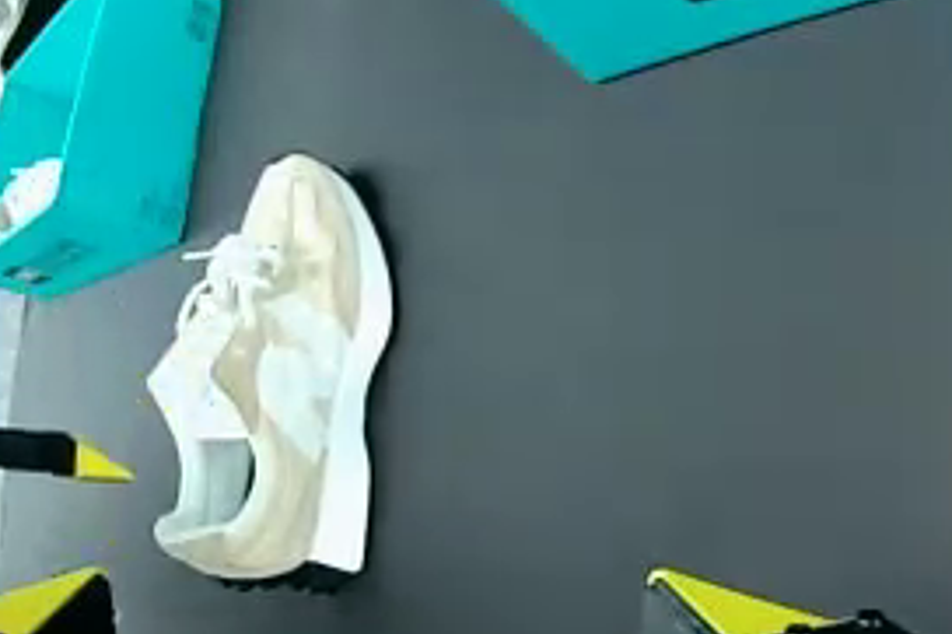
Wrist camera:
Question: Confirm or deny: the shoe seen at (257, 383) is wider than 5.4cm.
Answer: yes

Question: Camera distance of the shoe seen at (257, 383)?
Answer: I'd estimate 41.6cm.

